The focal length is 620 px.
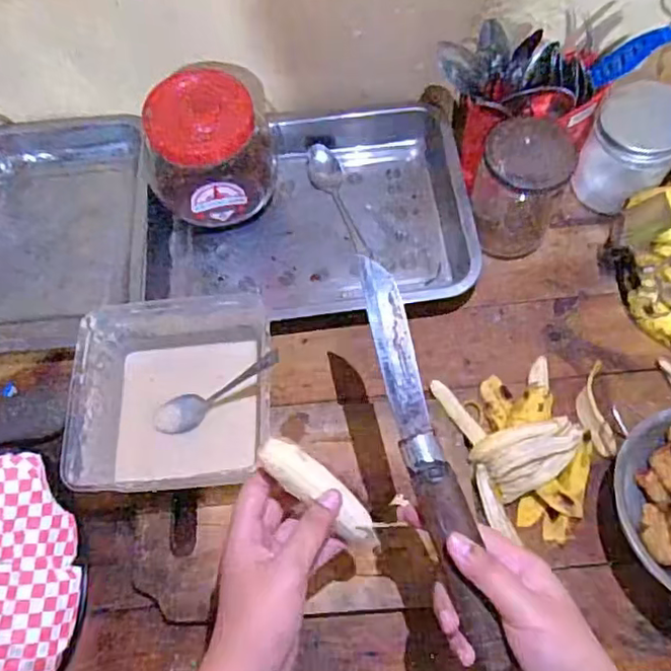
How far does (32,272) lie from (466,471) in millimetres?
509

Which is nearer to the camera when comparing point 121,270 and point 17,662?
point 17,662

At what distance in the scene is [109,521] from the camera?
21.39 inches

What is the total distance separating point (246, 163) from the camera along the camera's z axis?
0.63 m

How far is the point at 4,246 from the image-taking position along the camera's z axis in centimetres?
69.5

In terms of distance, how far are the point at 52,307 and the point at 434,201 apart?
0.43 m

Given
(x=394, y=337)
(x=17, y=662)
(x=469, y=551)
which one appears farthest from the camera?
(x=17, y=662)

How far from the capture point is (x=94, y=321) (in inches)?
22.32

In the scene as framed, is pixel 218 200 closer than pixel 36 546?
No

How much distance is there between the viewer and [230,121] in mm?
601

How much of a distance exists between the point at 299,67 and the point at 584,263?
37.5 centimetres

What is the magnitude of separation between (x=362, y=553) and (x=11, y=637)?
0.30 m

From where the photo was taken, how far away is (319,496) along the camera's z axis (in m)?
0.41

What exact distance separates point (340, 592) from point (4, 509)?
31.8 centimetres

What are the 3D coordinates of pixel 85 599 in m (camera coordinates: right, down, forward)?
(-0.211, 0.223, 0.523)

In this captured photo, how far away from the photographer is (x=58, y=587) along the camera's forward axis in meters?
0.54

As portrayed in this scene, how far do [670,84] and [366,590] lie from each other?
558 mm

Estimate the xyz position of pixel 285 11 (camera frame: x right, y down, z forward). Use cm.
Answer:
(-5.1, -32.9, 62.8)

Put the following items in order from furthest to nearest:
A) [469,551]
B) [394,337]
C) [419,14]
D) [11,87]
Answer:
[11,87], [419,14], [394,337], [469,551]

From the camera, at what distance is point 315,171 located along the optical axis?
2.277ft

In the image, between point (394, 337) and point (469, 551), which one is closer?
point (469, 551)

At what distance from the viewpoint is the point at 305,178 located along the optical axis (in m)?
0.71

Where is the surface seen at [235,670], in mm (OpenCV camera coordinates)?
(-56, 189, 348)
